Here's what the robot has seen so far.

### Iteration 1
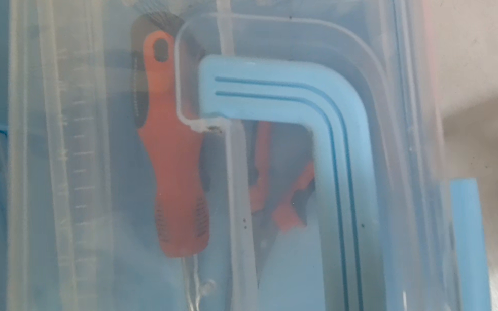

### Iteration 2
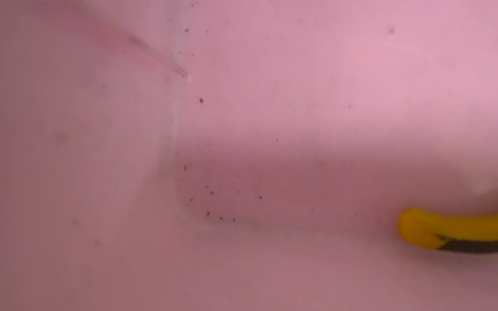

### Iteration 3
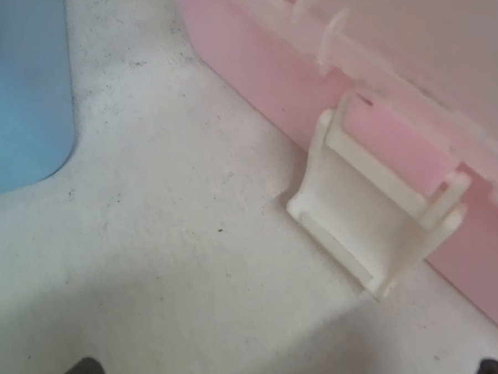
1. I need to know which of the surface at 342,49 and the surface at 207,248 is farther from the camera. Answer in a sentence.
The more distant is the surface at 207,248.
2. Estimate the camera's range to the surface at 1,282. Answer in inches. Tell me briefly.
6.2 inches or so.
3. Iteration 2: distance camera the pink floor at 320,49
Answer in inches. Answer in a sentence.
I'd estimate 3.7 inches.
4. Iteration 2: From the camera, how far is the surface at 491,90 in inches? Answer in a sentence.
Its depth is about 3.7 inches.
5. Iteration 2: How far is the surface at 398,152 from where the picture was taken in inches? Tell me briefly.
3.8 inches or so.
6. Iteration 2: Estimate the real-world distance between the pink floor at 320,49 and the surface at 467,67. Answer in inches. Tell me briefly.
Approximately 2.1 inches.
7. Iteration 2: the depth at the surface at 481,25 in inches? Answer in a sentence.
It's about 3.6 inches away.
